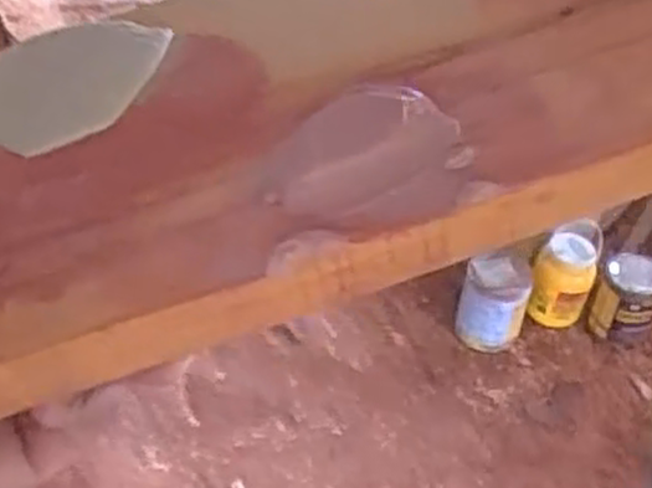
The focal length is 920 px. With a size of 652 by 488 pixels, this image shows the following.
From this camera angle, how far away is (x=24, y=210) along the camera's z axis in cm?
30.0

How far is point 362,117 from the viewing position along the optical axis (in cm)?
28.7

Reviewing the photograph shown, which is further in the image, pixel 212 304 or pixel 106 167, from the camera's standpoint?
pixel 106 167

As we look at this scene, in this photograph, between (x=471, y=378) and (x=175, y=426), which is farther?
(x=471, y=378)

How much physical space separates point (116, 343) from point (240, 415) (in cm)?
180.3

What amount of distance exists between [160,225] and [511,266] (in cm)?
199.2

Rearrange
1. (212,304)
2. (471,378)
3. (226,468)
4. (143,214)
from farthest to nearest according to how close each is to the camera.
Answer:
(471,378) → (226,468) → (143,214) → (212,304)

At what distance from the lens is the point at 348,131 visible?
285mm

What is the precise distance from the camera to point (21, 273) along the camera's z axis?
0.935 ft

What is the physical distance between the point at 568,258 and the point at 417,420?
2.116 ft

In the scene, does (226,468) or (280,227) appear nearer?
(280,227)

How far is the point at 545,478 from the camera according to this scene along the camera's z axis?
2008mm

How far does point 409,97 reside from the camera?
11.40 inches

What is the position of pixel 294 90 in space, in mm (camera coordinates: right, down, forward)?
(-9, -50, 307)

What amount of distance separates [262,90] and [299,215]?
2.50 inches

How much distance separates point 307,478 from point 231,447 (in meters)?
0.180

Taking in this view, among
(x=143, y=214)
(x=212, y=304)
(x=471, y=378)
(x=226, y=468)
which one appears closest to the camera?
(x=212, y=304)

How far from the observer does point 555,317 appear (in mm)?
2350

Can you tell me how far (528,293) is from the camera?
7.289ft

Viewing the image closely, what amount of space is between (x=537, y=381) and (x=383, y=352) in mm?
394

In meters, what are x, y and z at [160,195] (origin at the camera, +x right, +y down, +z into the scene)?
(-0.050, -0.015, 0.295)

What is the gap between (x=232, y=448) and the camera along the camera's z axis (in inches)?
77.62

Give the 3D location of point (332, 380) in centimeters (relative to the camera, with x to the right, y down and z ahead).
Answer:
(1.5, 30.5, 206.0)
